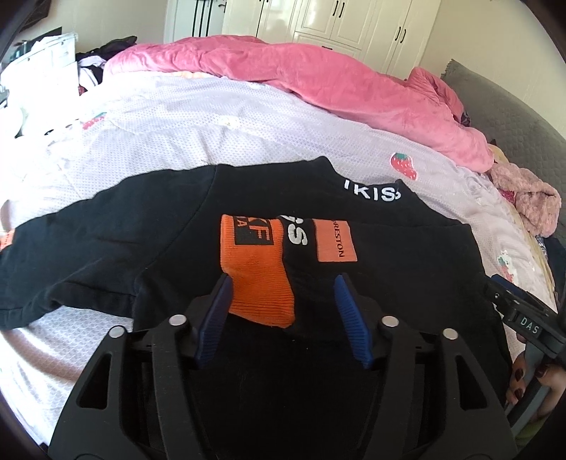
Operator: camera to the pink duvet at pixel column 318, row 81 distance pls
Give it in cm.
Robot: About 42.3 centimeters
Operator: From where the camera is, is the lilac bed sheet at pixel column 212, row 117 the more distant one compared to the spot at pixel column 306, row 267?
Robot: Yes
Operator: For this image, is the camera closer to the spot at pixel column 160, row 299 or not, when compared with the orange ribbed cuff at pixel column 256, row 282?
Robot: Yes
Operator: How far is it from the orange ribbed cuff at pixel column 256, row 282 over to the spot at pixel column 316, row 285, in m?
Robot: About 0.047 meters
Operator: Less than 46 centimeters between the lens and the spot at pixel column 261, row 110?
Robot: Yes
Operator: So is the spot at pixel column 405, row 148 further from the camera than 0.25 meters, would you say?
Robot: Yes
